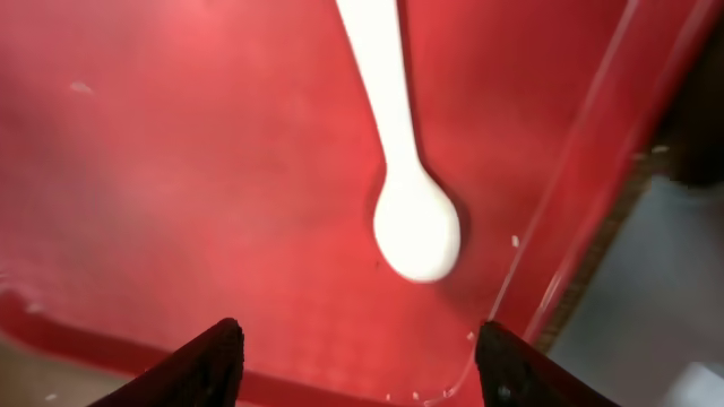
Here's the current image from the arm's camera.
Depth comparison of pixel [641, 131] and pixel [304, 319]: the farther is pixel [304, 319].
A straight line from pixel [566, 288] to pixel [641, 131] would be 7.1 centimetres long.
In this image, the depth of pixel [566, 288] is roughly 15.8 centimetres.
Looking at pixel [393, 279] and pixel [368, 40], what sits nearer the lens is pixel [368, 40].
